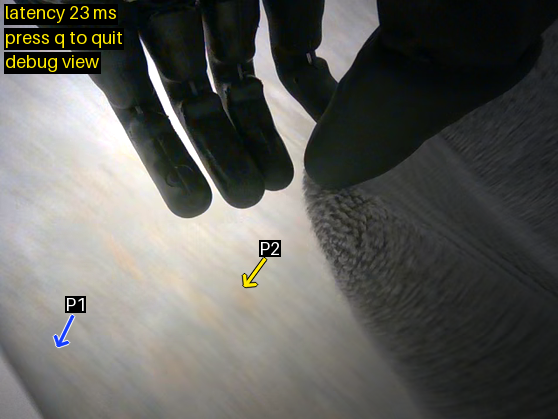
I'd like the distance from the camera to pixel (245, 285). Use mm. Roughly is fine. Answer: about 528 millimeters
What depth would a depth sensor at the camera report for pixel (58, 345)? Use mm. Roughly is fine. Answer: about 522 millimeters
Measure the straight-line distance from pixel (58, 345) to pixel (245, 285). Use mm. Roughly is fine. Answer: about 302 millimeters
